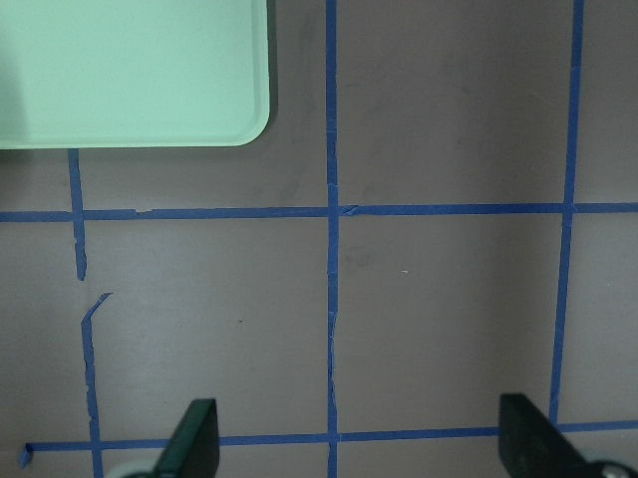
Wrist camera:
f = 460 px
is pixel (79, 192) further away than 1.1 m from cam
no

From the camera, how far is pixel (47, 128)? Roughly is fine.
0.42 m

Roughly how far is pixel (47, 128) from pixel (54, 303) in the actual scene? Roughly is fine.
0.17 m

